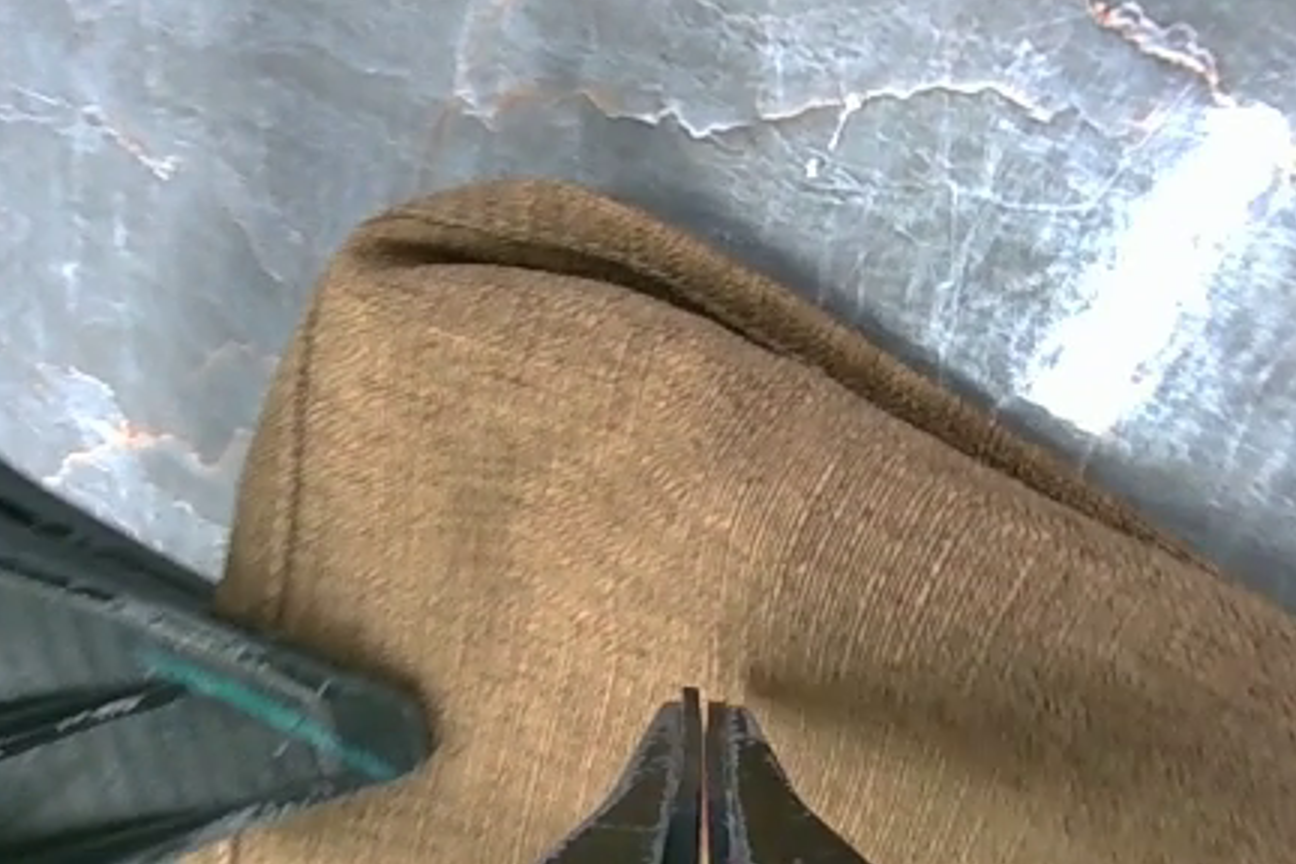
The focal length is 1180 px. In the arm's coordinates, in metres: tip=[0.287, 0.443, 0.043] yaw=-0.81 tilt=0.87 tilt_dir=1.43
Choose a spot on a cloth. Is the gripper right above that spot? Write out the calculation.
Cloth: at (577, 472)
Going straight down, the gripper lands at: (815, 676)
Offset right in the picture: about -0.021 m
Offset up in the picture: about 0.032 m
Picture right, in the arm's axes = (cos(yaw), sin(yaw)) = (cos(-0.81), sin(-0.81)) = (0.689, -0.724)
Picture up, in the arm's axes = (-sin(yaw), cos(yaw)) = (0.724, 0.689)
Move = offset right * picture right + offset up * picture up = -0.021 * (0.689, -0.724) + 0.032 * (0.724, 0.689) = (0.009, 0.037) m
New position = tip + move = (0.287, 0.443) + (0.009, 0.037) = (0.296, 0.480) m
Distance to move = sqrt(0.009^2 + 0.037^2) = 0.038 m
Lined up (within 0.02 m)? 0.038 >= 0.02, so no
